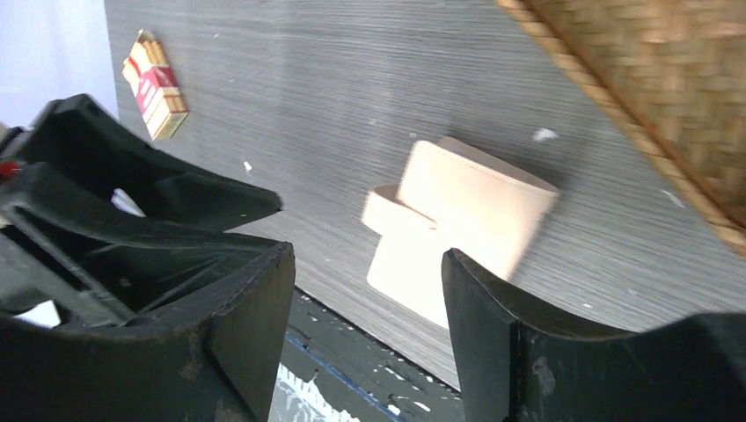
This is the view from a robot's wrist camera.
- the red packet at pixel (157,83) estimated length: 11 centimeters.
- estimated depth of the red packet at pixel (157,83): 41 centimeters.
